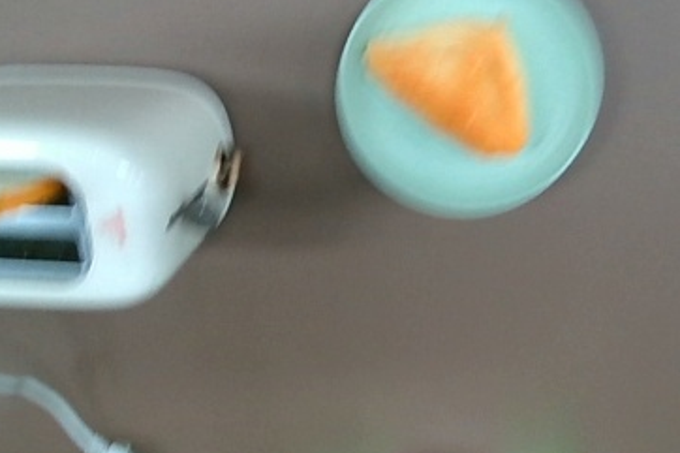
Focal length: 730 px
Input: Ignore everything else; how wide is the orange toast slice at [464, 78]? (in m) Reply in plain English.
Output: The breadth of the orange toast slice at [464, 78] is about 0.096 meters.
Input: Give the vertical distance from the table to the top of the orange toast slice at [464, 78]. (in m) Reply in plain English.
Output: The top of the orange toast slice at [464, 78] is 0.048 meters above the table.
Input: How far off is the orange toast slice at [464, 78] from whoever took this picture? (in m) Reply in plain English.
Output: In camera coordinates, the orange toast slice at [464, 78] has a depth of 0.525 meters.
